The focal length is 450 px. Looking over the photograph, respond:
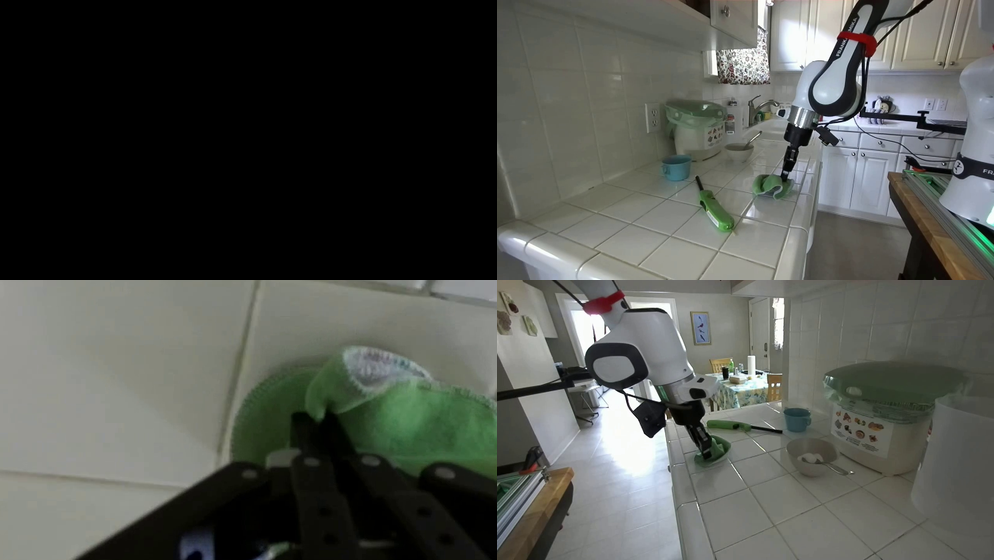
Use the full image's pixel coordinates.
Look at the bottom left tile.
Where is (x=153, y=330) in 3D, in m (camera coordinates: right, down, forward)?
(-0.036, -0.034, 0.165)

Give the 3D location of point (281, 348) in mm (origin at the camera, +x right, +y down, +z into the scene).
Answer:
(13, -28, 173)

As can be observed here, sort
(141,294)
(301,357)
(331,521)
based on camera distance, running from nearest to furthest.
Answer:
(331,521)
(141,294)
(301,357)

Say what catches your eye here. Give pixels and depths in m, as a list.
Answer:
- green cloth (426,422): 0.169 m

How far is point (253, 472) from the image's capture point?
12.1 centimetres

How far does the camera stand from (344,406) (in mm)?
158

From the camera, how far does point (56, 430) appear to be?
0.621 feet

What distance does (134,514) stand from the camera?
0.225 meters

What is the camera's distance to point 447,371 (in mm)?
185

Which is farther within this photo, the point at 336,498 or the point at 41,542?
the point at 41,542

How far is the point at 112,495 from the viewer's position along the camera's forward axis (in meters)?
0.215

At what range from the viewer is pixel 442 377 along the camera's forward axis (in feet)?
0.613

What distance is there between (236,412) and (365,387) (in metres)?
0.058

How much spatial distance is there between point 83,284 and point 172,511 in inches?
3.66

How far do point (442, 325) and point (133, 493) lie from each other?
15.5 cm

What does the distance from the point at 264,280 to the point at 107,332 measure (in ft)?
0.202

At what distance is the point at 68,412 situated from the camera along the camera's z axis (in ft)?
0.605

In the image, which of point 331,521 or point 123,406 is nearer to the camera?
point 331,521
